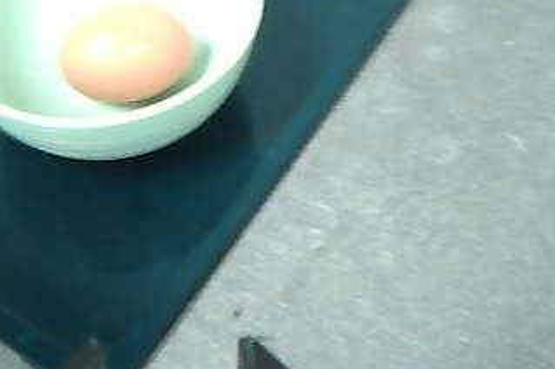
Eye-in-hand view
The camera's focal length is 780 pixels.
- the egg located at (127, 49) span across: 56mm.
